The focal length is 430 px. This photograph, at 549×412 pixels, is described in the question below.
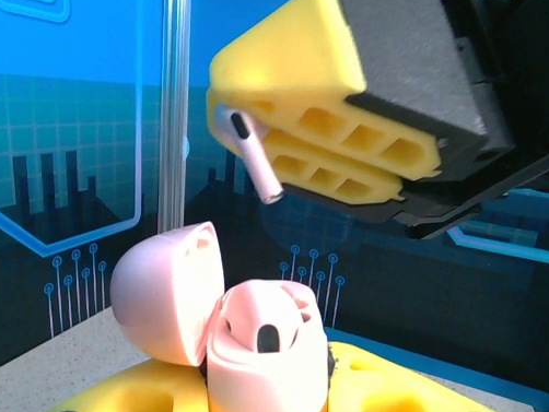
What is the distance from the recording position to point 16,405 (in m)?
0.52

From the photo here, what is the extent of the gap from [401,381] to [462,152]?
6.2cm

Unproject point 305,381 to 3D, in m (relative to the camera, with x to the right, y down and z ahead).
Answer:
(0.005, 0.027, 0.064)

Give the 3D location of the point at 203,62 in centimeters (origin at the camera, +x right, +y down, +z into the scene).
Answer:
(-13.2, -26.7, 79.4)

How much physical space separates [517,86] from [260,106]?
0.232ft

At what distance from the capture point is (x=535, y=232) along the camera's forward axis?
629mm

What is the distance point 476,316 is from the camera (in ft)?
2.25

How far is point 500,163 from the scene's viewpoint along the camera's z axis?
0.12m

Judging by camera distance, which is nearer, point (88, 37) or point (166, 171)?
point (88, 37)

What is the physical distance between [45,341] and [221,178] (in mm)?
411

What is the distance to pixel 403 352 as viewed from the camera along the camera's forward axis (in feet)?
2.42

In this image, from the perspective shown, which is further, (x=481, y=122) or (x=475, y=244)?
(x=475, y=244)

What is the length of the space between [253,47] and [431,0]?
4.9 centimetres

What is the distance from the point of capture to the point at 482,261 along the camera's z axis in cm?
66.7

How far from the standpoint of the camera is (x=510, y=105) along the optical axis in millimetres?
116

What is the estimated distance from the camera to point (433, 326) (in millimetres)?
717

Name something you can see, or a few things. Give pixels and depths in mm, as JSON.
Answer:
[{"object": "dark socket", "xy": [267, 336], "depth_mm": 68}, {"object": "open pink case", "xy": [265, 388], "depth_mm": 62}, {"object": "pale pink bud", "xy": [252, 156], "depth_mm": 108}]

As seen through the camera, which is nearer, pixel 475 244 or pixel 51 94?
pixel 51 94
